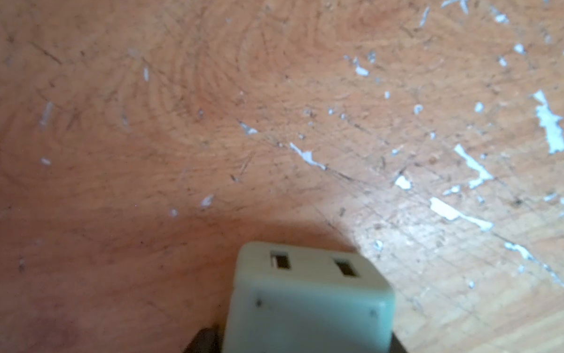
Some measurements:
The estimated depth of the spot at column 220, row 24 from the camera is 8.5 centimeters.
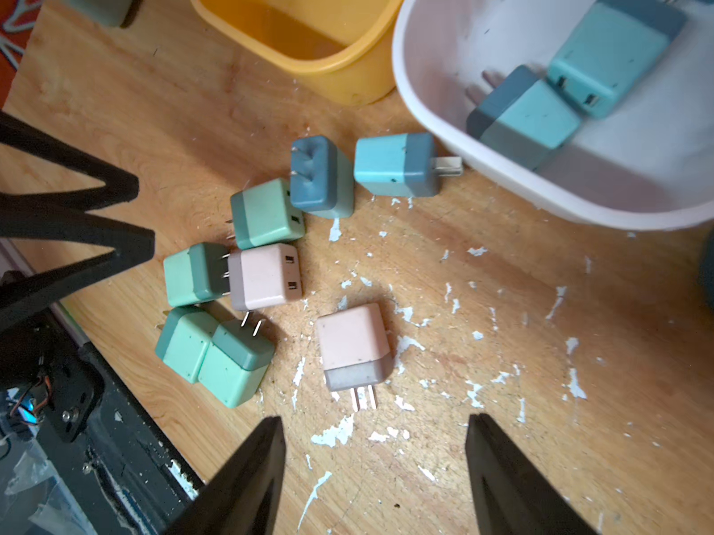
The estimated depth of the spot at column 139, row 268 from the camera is 30.3 centimeters.
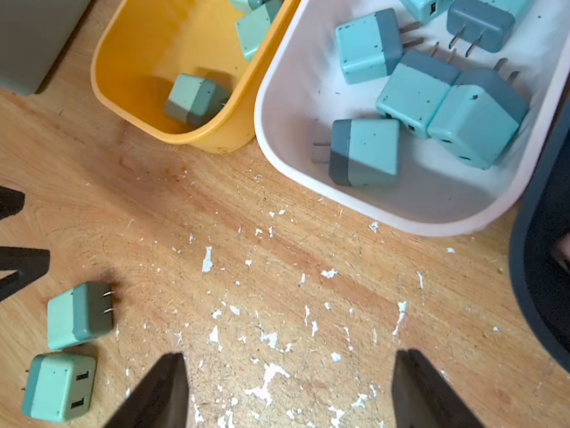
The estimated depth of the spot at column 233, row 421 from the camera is 27.4 centimeters.
